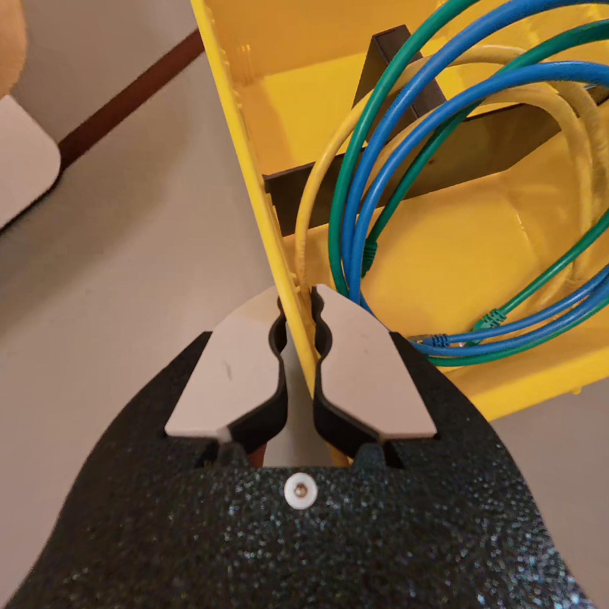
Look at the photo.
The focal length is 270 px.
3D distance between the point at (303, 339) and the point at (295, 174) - 0.08 m
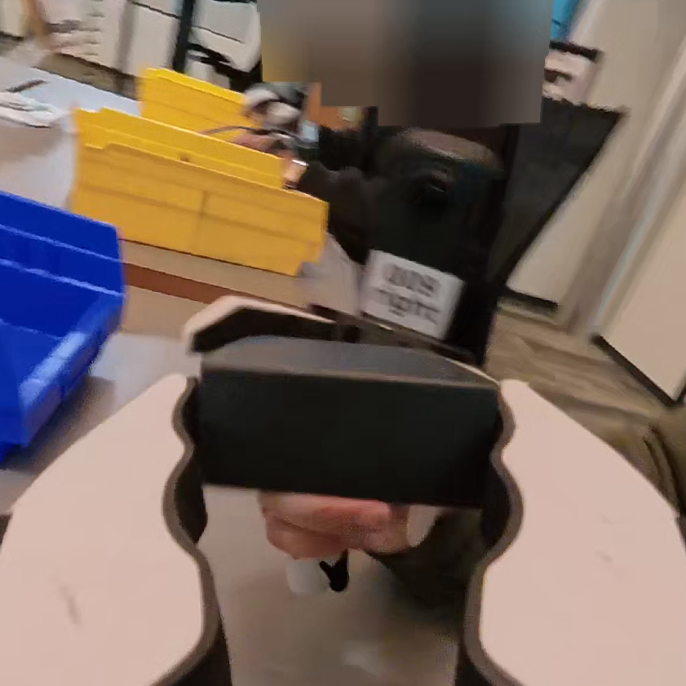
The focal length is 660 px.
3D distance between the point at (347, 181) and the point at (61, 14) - 0.54 m
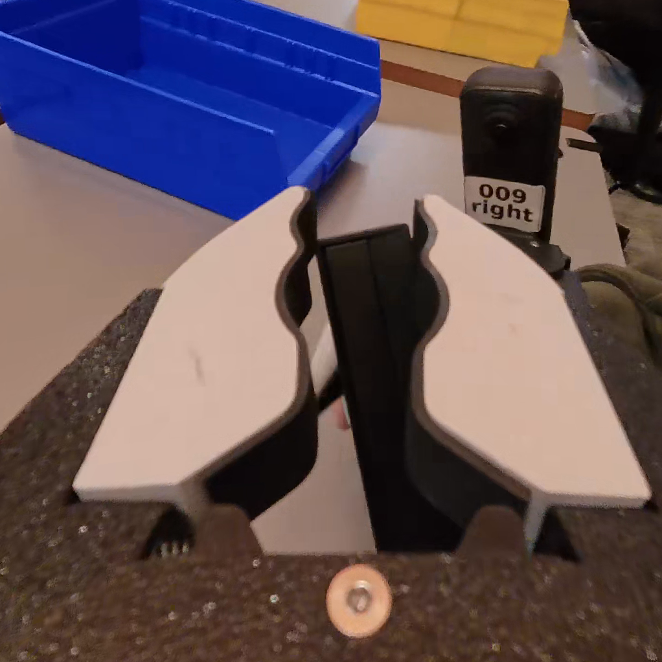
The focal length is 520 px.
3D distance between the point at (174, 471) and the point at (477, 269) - 0.06 m
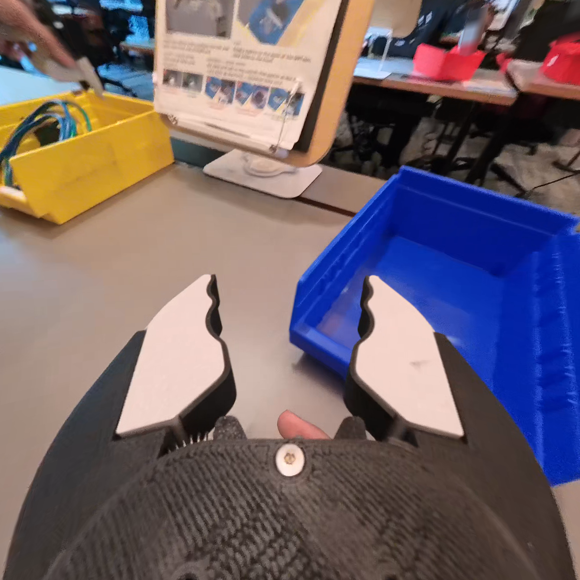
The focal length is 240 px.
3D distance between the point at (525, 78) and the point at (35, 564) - 1.83 m
